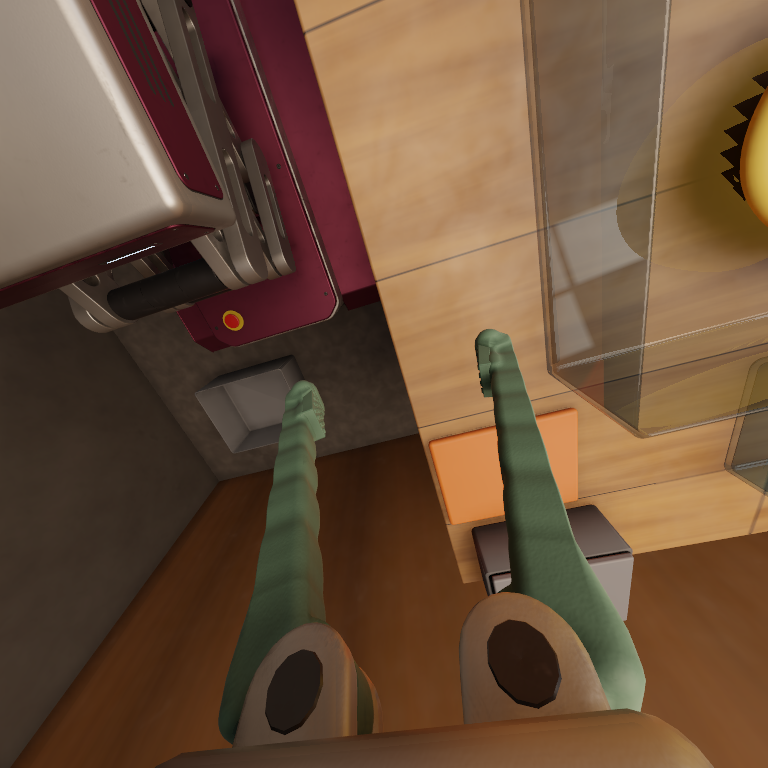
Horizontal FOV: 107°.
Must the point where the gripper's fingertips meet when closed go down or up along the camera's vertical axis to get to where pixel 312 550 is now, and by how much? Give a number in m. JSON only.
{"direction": "down", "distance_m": 0.051}

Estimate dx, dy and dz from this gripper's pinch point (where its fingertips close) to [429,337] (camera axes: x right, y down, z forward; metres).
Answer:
(0.028, -0.030, 0.045)

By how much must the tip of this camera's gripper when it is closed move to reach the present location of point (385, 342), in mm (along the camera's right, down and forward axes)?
(-2, -136, 789)

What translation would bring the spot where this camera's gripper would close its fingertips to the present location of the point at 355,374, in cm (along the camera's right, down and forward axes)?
(-11.0, -2.8, 83.9)

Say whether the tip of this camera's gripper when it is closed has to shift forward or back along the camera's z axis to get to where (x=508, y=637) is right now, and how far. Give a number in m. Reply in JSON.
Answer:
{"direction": "back", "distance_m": 0.131}

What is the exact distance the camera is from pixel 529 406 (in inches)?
3.68

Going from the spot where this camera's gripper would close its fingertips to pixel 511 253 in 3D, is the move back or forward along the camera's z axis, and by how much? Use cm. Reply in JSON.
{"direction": "forward", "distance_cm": 2.1}

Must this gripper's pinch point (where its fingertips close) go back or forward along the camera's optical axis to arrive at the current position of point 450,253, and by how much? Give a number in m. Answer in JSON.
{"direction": "forward", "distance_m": 0.021}

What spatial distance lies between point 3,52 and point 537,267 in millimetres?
307

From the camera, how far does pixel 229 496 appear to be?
110.4 centimetres

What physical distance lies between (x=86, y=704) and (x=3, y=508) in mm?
456

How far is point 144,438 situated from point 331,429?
62.6cm

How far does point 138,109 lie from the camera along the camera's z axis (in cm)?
15.1

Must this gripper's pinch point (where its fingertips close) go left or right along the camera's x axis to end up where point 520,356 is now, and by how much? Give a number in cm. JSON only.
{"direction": "right", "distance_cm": 10.2}

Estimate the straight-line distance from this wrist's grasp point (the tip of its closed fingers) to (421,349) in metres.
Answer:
0.058

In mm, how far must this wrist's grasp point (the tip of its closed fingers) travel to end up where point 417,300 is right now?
67

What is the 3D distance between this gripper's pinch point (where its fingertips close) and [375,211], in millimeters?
107

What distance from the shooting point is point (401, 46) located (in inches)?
5.97

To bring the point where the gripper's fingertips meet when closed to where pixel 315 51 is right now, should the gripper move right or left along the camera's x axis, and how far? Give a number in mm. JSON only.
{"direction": "left", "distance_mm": 44}

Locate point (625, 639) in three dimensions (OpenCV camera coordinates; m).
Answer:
(0.035, 0.037, 0.041)
